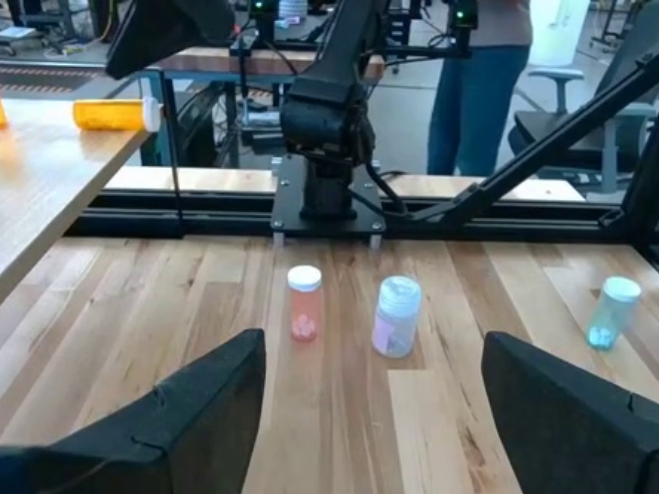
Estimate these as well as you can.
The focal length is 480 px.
Query: Determine which of the pink medicine bottle at x=302, y=275 and the white cap at x=622, y=288 is closer to the gripper's fingertips and name it.
Result: the pink medicine bottle
Query: is the orange medicine bottle at x=134, y=116 within 28 inches of the gripper fingertips, measured straight-line? Answer yes or no.
Result: yes
